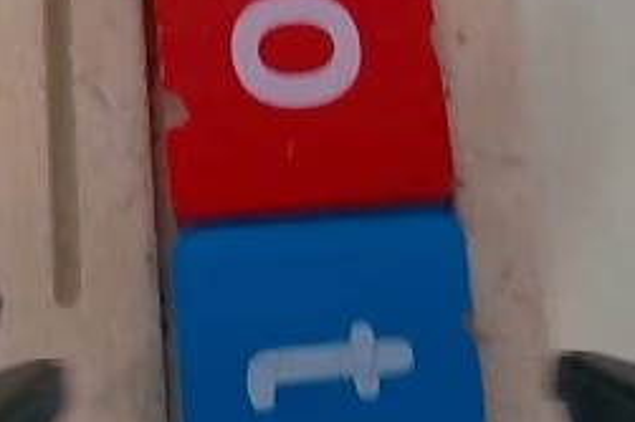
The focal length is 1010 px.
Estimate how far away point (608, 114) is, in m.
0.128
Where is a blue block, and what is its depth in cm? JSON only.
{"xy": [332, 395], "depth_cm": 9.9}
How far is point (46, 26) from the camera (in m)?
0.116
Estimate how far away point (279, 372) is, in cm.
10.0
